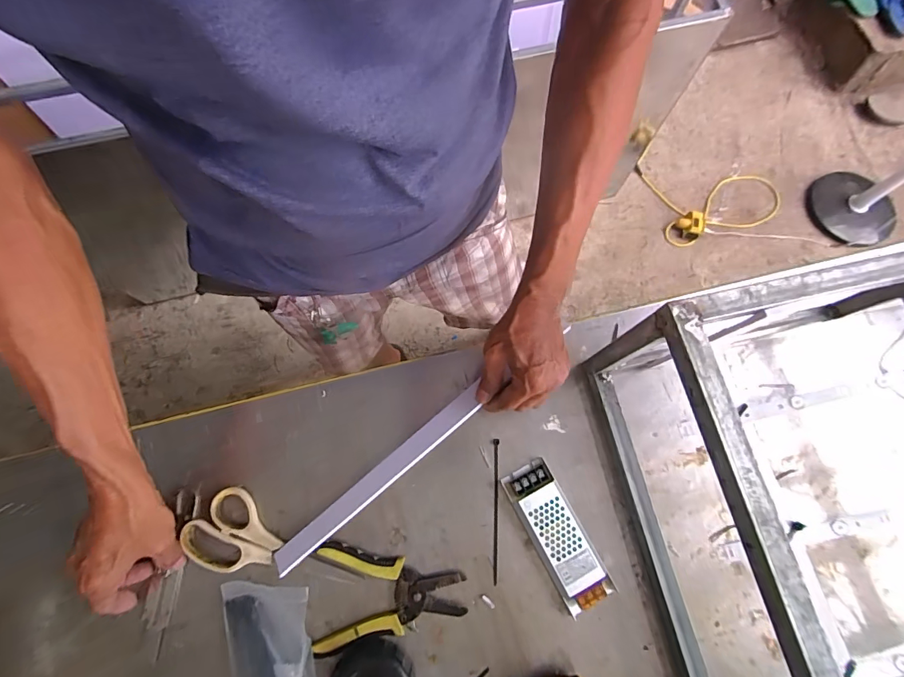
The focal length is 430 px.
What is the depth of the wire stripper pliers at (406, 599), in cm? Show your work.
Edge pixels: (314, 656), (464, 573)
Real size across the line of sight ≈ 17.3 cm
Apparent size = sqrt((464 - 314)^2 + (656 - 573)^2) = 171 px
Depth = focal length * real size / apparent size = 430 * 17.3 / 171 = 43.5 cm
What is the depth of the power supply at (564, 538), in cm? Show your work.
Edge pixels: (522, 467), (594, 605)
Real size across the line of sight ≈ 16.2 cm
Apparent size = sqrt((594 - 522)^2 + (605 - 467)^2) = 156 px
Depth = focal length * real size / apparent size = 430 * 16.2 / 156 = 44.7 cm
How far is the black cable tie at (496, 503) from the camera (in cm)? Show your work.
Edge pixels: (496, 438), (496, 586)
Real size across the line of sight ≈ 15.9 cm
Apparent size = 586 - 438 = 148 px
Depth = focal length * real size / apparent size = 430 * 15.9 / 148 = 46.2 cm
